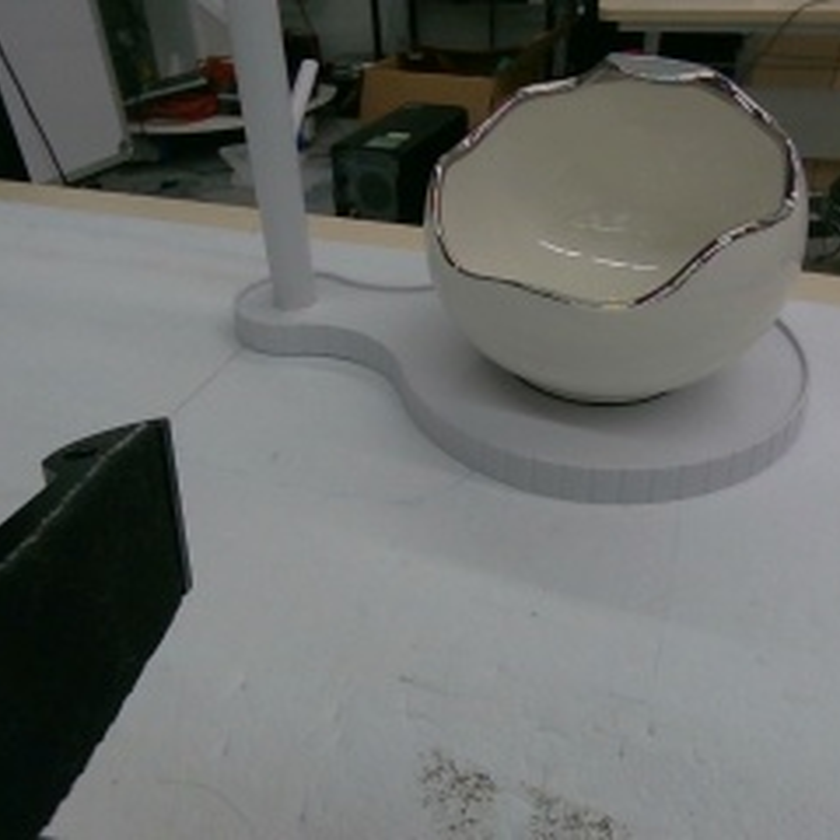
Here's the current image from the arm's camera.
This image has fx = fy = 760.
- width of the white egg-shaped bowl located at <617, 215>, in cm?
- My estimate is 12.4cm.
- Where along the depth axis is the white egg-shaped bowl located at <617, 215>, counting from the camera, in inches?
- It's roughly 12.4in from the lens.
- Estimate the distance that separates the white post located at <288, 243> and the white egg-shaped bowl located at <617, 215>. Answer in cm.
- They're about 14.3cm apart.
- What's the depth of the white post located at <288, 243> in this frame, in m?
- Estimated at 0.337m.
